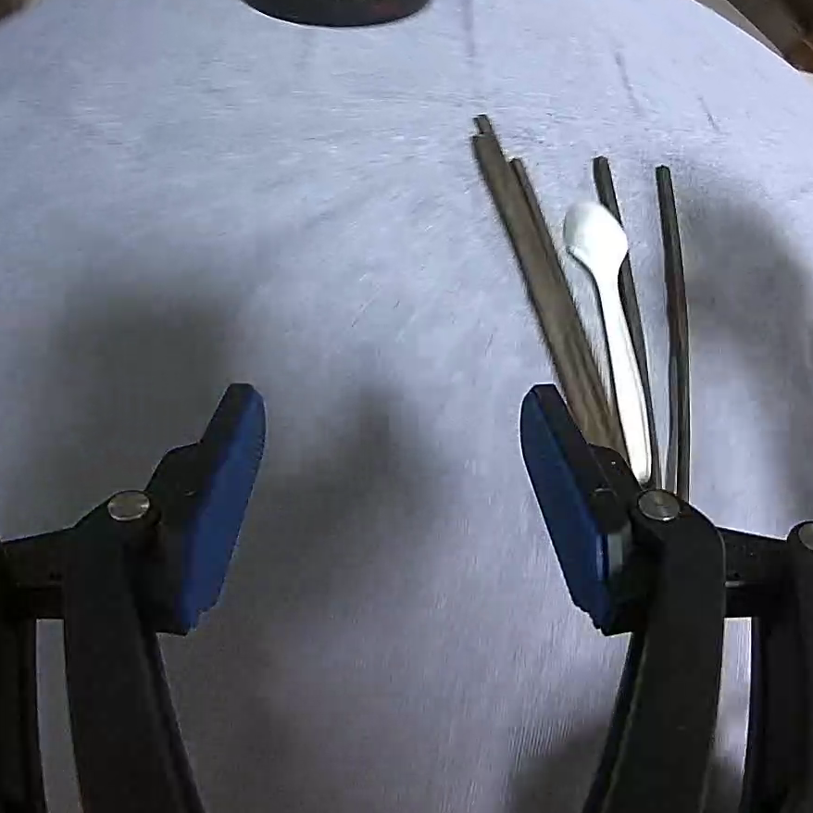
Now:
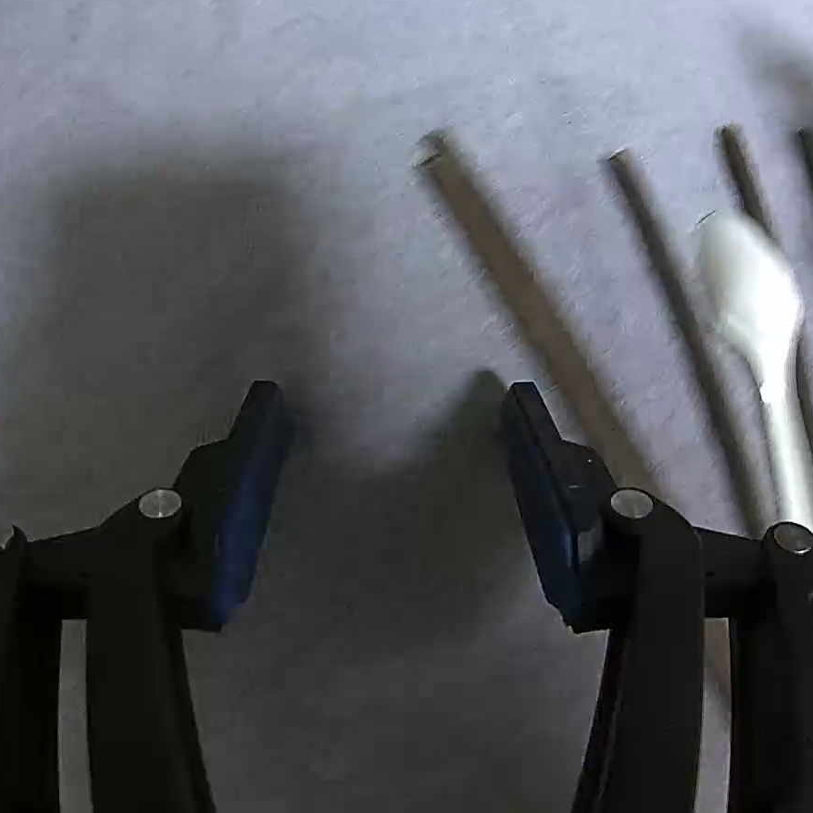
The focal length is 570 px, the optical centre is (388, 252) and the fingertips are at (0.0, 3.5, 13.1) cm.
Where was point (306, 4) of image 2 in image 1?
[351, 67]
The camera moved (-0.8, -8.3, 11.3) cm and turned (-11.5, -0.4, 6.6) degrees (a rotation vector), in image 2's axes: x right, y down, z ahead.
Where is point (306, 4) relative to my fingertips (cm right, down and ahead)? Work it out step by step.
Match in image 1: (351, 67)
Lens distortion: too large to triangulate
Estimated depth ≈ 18.7 cm
Right of the camera ≈ -2.9 cm
Down from the camera ≈ -8.8 cm
From the fingertips = (right, down, depth) - fingertips = (-2.9, -8.8, 18.7) - (0.0, 3.5, 13.1) = (-2.9, -12.3, 5.6) cm
If I closed now, would that point be between the fingertips? no
